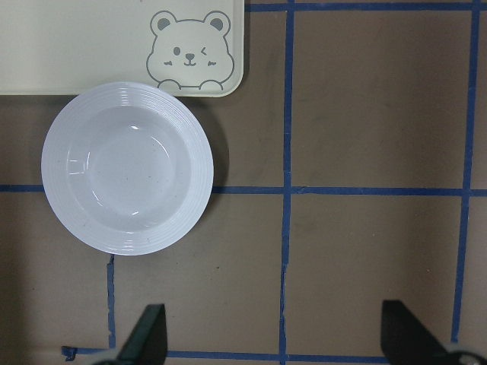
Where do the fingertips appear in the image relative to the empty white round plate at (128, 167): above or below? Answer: Below
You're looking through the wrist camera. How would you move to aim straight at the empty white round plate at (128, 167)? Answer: 6.8 inches left, then 1.9 inches up
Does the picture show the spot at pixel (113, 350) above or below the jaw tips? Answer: Below
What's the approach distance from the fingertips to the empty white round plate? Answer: Approx. 12.8 inches
